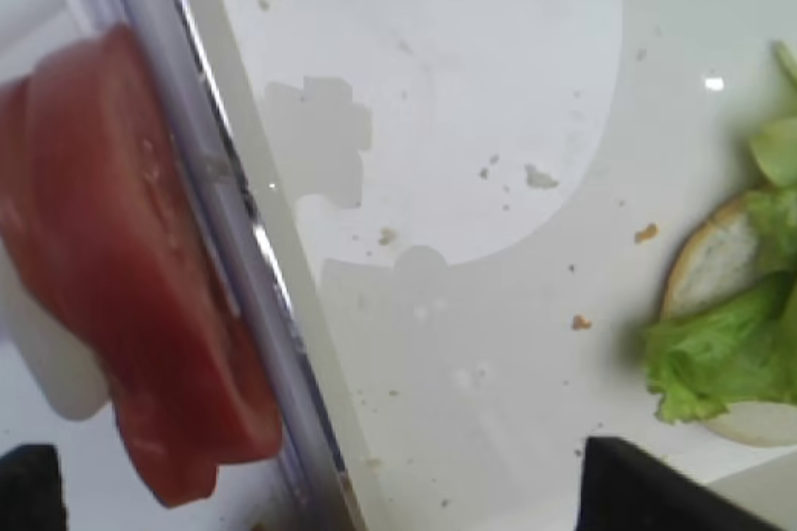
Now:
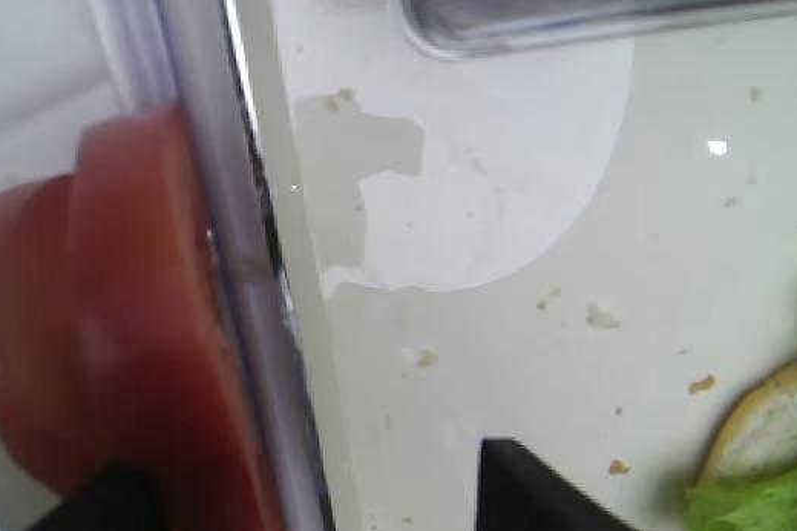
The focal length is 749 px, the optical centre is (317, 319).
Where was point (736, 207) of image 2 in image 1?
[648, 59]
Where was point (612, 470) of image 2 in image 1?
[575, 326]
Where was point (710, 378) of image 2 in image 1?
[652, 226]
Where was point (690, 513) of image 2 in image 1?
[647, 351]
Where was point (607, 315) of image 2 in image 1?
[545, 175]
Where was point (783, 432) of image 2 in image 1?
[725, 265]
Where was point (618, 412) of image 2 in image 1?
[571, 269]
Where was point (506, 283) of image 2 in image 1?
[448, 155]
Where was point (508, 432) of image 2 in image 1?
[472, 298]
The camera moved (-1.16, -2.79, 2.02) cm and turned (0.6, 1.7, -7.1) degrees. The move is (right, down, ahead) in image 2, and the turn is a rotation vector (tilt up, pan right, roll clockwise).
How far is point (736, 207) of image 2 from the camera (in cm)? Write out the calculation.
Same point in image 1: (648, 59)
Lens distortion: small
Without the rotation = (648, 59) rotated by (-0.6, -1.7, 7.1) degrees = (649, 112)
Shift in y = 112 - 207 = -95 px
Pixels from centre = 112 - 319 = -207 px
Depth = (focal length * move down - pixels from centre * move ahead) / shift = (749 * (-2.79) - (-207) * 2.02) / (-95) = (-2089.71 - (-418.14)) / (-95) = -1671.57 / (-95) = 17.6 cm
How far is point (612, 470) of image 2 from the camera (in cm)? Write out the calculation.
Same point in image 1: (575, 326)
Lens distortion: small
Without the rotation = (575, 326) rotated by (-0.6, -1.7, 7.1) degrees = (547, 364)
Shift in y = 364 - 470 = -106 px
Pixels from centre = 364 - 319 = 45 px
Depth = (focal length * move down - pixels from centre * move ahead) / shift = (749 * (-2.79) - 45 * 2.02) / (-106) = (-2089.71 - 90.9) / (-106) = -2180.61 / (-106) = 20.6 cm
